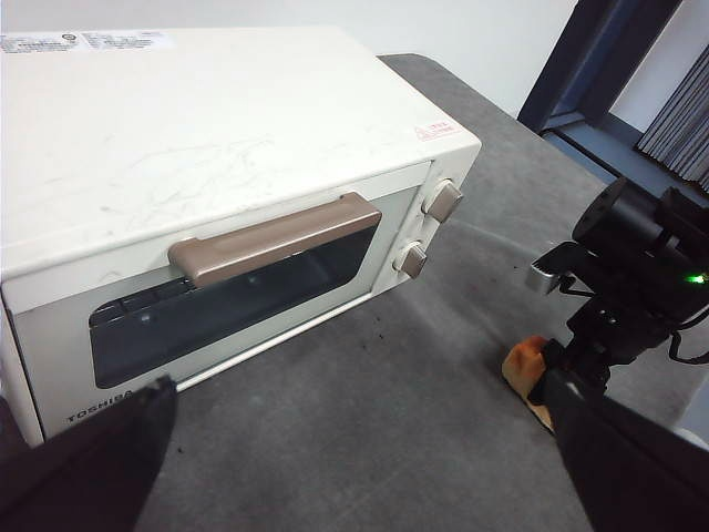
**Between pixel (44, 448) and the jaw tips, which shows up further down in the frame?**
Pixel (44, 448)

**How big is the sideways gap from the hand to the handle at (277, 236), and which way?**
Left 0.050 metres

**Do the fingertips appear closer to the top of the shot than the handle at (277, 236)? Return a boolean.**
False

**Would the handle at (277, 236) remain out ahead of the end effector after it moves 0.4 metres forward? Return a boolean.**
False

